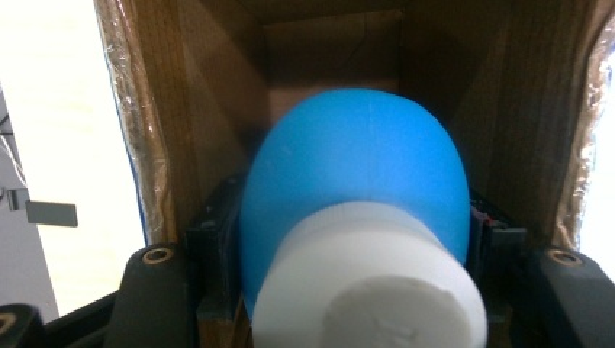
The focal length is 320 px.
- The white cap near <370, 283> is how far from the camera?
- 5.0 centimetres
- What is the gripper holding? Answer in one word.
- Bottle
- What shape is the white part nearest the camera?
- It is round, like a short cylinder.
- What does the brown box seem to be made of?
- It seems to be made of cardboard.
